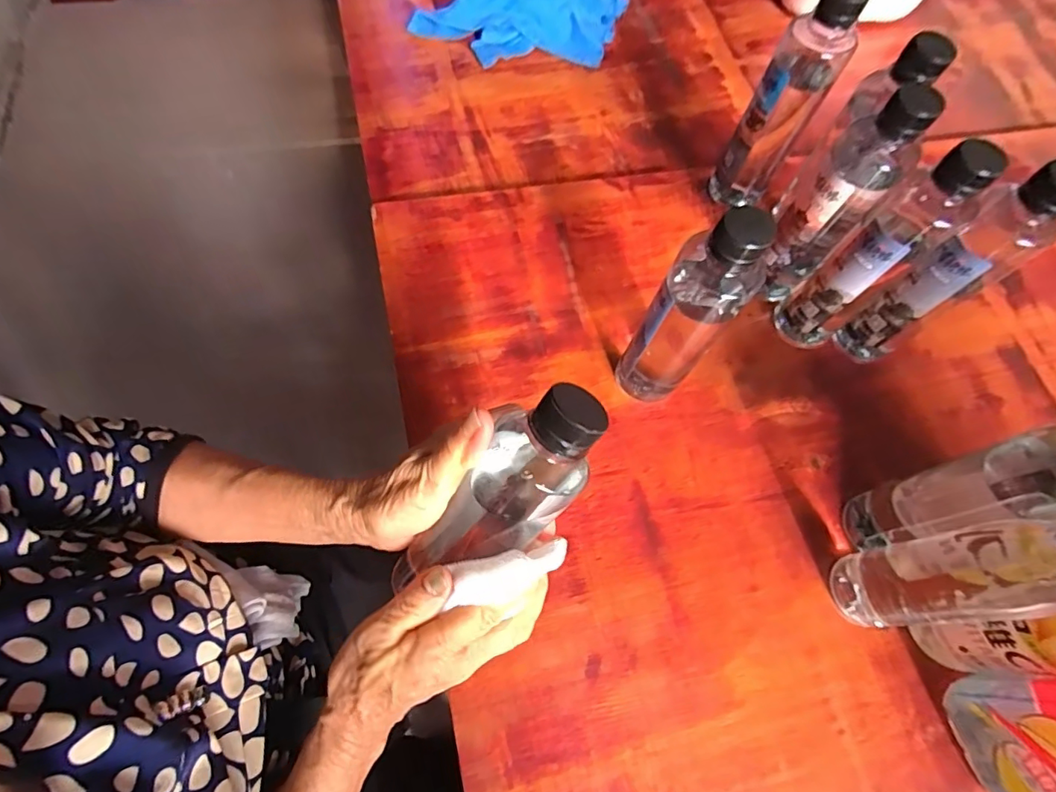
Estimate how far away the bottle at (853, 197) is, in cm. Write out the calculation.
Edge pixels: (758, 291), (944, 105)
Actual size ≈ 21.0 cm
Size in pixels = √((944 − 758)² + (291 − 105)²) = 263 px
Focal length ≈ 520 px
Depth = focal length × actual size / size in pixels = 520 × 21.0 / 263 = 41.5 cm
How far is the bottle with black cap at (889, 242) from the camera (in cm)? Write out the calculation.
Edge pixels: (782, 335), (1001, 147)
Actual size ≈ 22.3 cm
Size in pixels = √((1001 − 782)² + (335 − 147)²) = 289 px
Depth = focal length × actual size / size in pixels = 520 × 22.3 / 289 = 40.1 cm
